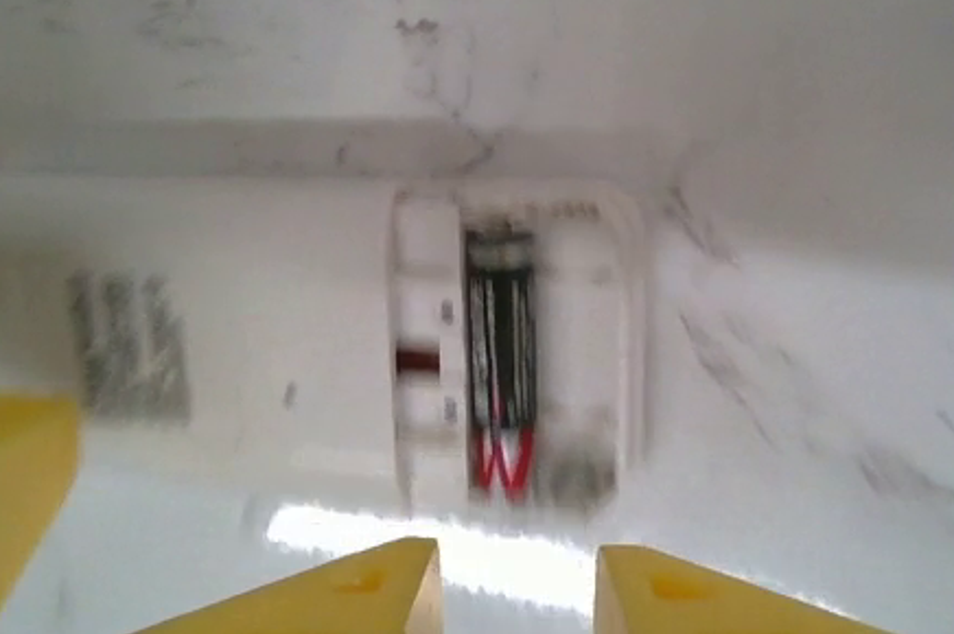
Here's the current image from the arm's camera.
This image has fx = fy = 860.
Prompt: Cropping away the half of the image without the remote control seen at x=230, y=344, which half would be kept, right or left?
Response: left

Prompt: To help someone find the remote control seen at x=230, y=344, should I tell them to look right of the battery seen at x=499, y=357 in the image?
Response: no

